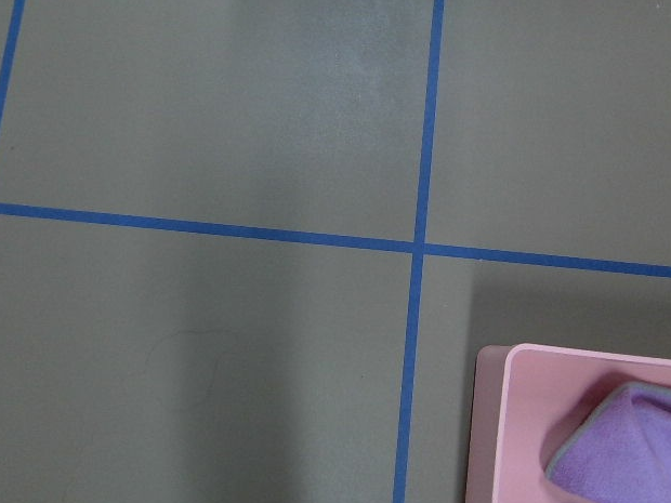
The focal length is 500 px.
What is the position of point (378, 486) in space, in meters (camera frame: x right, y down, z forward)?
(0.037, 0.202, 0.432)

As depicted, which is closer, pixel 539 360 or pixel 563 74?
pixel 539 360

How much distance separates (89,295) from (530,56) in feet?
1.52

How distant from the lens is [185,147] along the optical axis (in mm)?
464

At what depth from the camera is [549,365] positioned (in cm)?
44.1

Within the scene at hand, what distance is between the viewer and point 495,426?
0.35 m

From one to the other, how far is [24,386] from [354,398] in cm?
29.0

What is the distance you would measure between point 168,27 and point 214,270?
0.24 m

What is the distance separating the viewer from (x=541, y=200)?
459 mm

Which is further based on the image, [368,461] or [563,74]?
[563,74]

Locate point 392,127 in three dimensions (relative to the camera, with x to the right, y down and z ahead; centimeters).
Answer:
(5.3, -11.6, 46.7)

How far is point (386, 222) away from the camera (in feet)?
1.50

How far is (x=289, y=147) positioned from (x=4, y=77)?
0.28 meters

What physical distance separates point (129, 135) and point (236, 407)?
0.27m

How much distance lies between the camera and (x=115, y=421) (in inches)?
17.13

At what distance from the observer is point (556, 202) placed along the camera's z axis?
0.46 m

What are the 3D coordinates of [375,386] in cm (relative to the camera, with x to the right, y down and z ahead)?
(3.5, 11.9, 44.1)

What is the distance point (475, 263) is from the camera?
0.45m

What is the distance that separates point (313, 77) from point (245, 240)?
0.17 m

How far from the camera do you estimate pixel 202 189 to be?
459mm
